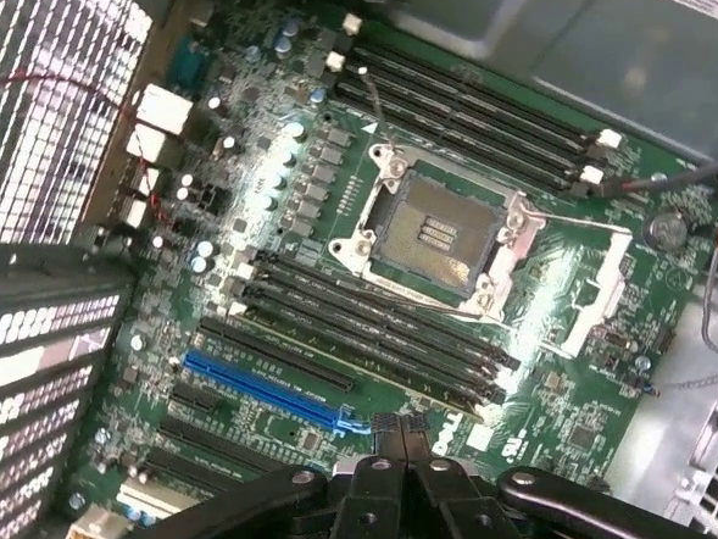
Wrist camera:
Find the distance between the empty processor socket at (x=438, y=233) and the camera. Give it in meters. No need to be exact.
Around 0.26 meters.
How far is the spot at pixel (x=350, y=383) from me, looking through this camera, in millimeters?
It's 259 millimeters away.
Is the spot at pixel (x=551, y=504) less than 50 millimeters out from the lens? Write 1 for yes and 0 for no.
0
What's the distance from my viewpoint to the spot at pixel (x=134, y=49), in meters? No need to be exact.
Estimated at 0.22 meters.
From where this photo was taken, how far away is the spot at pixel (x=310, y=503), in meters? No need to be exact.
The camera is 0.09 meters from the spot at pixel (x=310, y=503).
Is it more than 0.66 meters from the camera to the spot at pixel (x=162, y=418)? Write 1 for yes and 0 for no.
0
